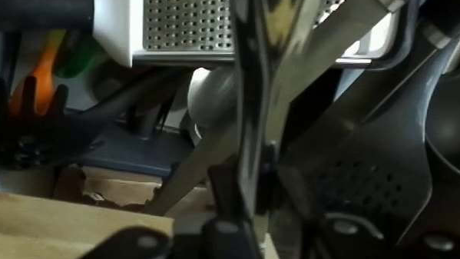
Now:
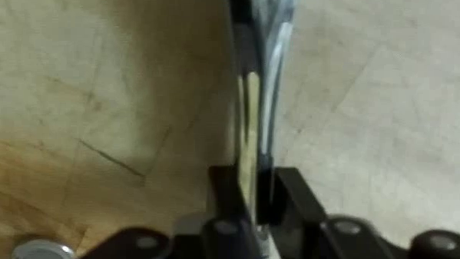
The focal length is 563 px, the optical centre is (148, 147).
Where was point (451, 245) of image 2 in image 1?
on the gripper
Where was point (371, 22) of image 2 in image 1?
out of view
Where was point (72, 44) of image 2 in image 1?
out of view
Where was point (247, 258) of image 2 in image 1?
on the gripper
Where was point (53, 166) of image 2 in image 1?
out of view
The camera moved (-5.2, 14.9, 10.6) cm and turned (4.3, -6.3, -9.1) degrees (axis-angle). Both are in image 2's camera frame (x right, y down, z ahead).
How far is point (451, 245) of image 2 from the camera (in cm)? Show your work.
Same point in image 1: it moves with the camera, so can't triangulate
Depth by eye ≈ 11.8 cm
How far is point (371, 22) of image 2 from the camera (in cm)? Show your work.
Same point in image 1: out of view, so can't triangulate
Depth by eye ≈ 14.8 cm
